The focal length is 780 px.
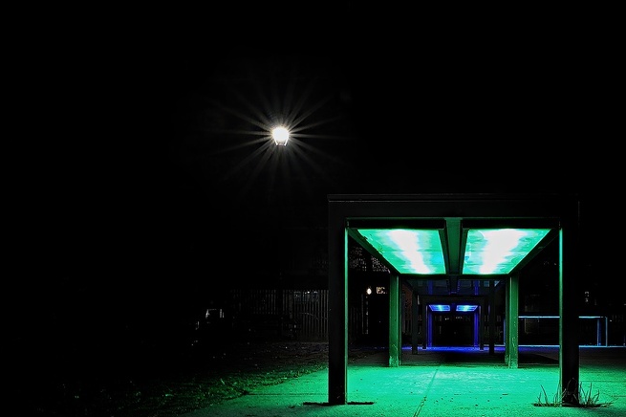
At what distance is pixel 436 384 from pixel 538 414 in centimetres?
358

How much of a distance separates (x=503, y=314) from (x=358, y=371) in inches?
602

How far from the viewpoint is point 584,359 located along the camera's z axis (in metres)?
17.2

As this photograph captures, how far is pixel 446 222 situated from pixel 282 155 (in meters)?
11.2

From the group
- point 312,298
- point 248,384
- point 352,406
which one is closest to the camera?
point 352,406

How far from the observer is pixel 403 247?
37.1ft

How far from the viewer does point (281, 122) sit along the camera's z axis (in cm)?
1578

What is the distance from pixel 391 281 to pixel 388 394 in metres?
6.81

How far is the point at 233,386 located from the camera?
11.9 m

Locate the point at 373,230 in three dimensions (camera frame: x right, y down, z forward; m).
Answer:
(0.72, 0.26, 9.20)

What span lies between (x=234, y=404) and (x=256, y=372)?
20.4 ft

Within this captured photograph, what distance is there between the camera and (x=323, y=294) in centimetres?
3186

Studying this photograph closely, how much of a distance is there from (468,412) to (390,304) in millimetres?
8503

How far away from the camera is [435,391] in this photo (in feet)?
32.4

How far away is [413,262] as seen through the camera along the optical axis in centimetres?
1405

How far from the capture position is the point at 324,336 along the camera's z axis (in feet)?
99.6

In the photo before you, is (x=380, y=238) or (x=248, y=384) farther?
(x=248, y=384)

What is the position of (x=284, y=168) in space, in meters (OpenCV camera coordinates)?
(-1.01, -1.40, 27.46)

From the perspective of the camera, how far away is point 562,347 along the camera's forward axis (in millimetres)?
8430

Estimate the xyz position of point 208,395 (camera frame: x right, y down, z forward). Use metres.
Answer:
(-1.44, 2.59, 10.73)

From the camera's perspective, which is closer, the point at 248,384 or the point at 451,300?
the point at 248,384

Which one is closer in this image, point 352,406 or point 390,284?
point 352,406

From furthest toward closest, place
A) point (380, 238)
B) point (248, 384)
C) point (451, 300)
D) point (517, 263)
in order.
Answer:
point (451, 300)
point (517, 263)
point (248, 384)
point (380, 238)
